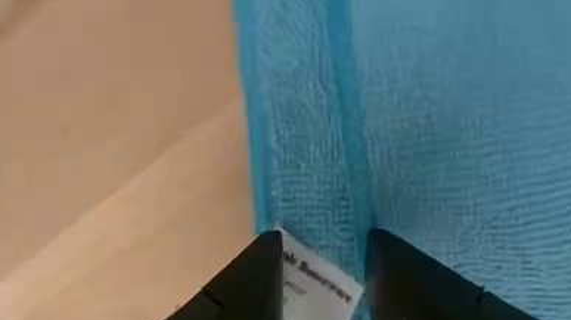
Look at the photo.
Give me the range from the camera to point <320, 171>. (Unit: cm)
11.4 cm
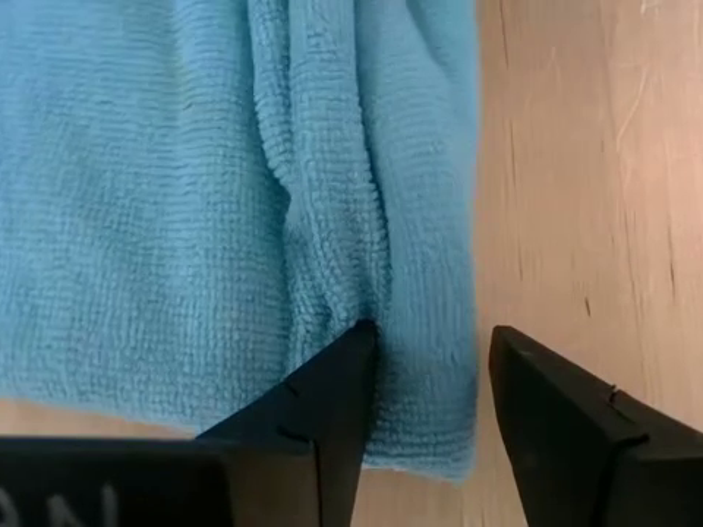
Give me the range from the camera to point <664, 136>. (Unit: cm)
10.2 cm
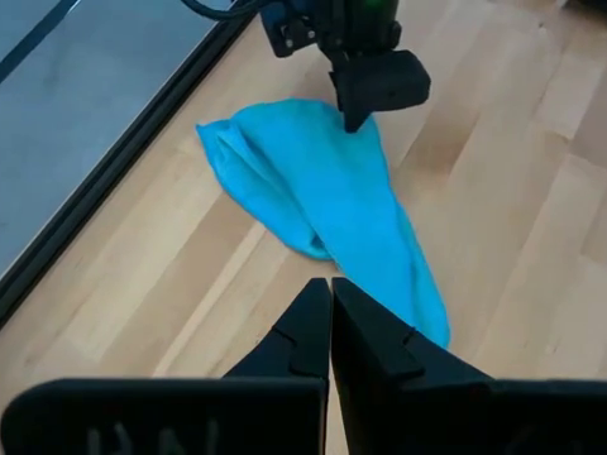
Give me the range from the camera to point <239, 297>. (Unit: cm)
37.4 cm
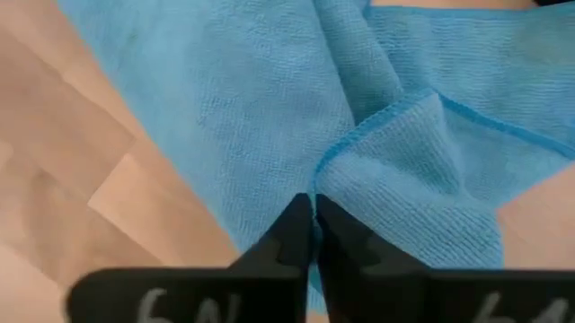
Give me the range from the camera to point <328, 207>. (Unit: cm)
8.9 cm
